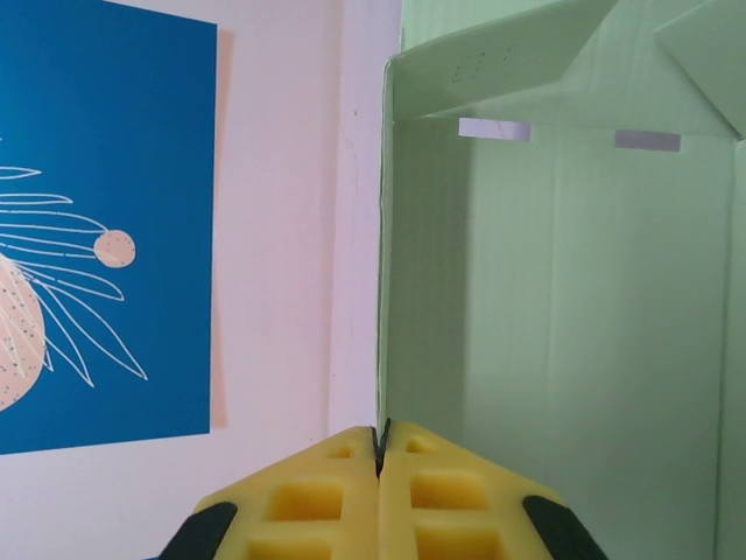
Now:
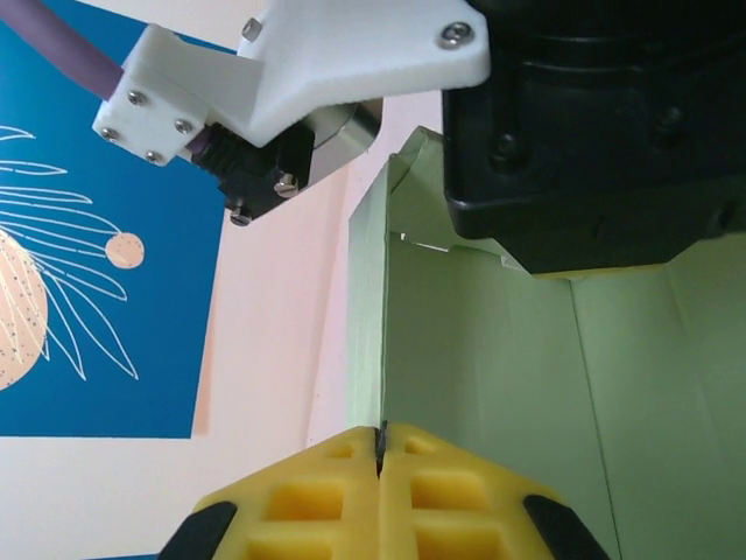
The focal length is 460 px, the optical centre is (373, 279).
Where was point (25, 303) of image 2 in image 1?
[18, 315]
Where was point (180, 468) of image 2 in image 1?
[202, 464]
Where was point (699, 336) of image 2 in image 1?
out of view
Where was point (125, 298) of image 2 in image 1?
[122, 298]
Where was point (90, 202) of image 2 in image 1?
[70, 201]
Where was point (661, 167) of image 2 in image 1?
moved
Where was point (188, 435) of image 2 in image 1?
[206, 430]
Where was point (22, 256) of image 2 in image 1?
[8, 266]
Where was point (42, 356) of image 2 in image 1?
[45, 367]
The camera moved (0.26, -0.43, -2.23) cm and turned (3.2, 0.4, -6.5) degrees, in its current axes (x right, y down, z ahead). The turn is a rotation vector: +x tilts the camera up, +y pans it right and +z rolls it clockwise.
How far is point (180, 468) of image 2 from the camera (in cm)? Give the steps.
Match in image 1: (202, 464)
Lens distortion: small
Without the rotation = (202, 464) rotated by (-3.2, -0.4, 6.5) degrees = (172, 474)
Disparity in x = 172 - 180 = -8 px, too small to triangulate
Estimated depth ~ 48.5 cm
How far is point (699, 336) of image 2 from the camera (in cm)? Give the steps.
Match in image 1: out of view, so can't triangulate
Estimated depth ~ 14.6 cm
